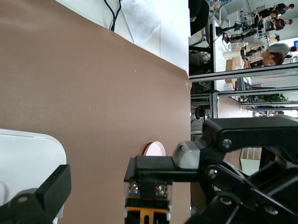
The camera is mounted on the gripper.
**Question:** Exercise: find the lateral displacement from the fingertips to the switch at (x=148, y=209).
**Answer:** Right 1.4 cm.

